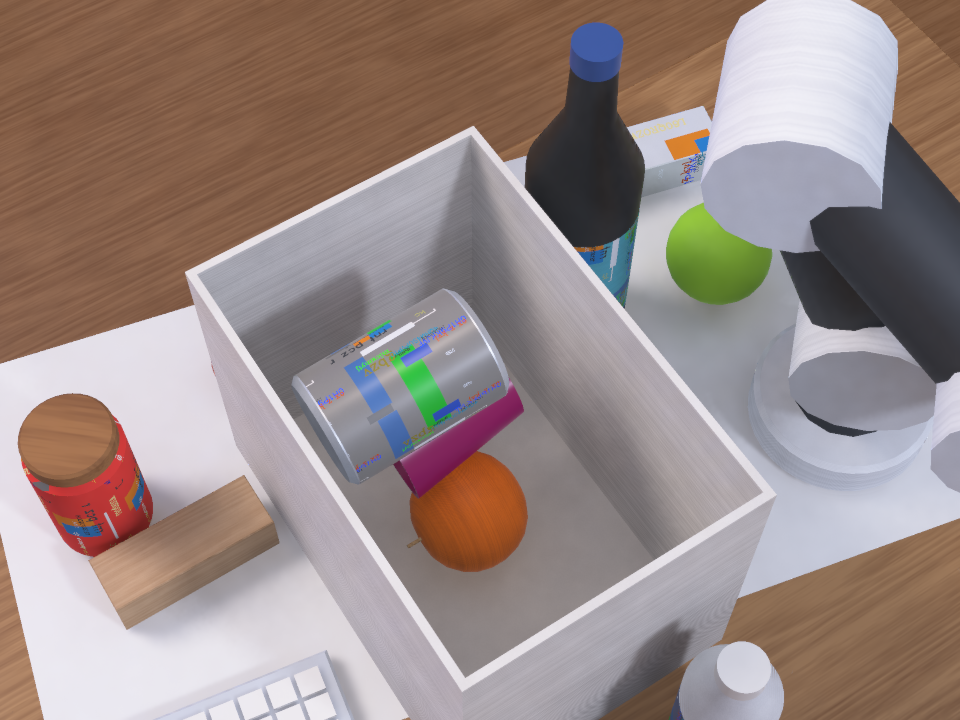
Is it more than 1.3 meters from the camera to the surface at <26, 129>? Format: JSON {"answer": true}
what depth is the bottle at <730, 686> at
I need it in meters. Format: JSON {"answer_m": 0.852}
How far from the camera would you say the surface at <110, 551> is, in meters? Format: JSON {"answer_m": 1.011}
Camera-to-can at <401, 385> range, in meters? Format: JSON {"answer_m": 0.875}
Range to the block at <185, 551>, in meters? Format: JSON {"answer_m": 1.011}
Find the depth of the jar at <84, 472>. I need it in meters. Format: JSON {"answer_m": 0.947}
